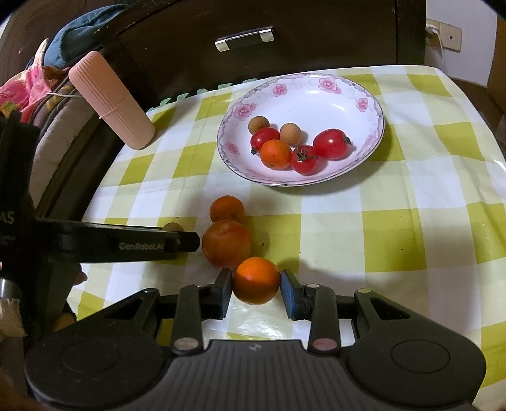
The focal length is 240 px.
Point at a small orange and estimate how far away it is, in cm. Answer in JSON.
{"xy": [257, 280], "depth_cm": 13.3}
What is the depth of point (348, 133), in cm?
23.0
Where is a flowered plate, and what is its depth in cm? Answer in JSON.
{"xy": [316, 85], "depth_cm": 26.3}
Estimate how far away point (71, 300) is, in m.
0.249
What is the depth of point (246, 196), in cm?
24.6
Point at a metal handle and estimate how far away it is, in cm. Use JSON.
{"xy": [243, 39], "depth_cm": 27.1}
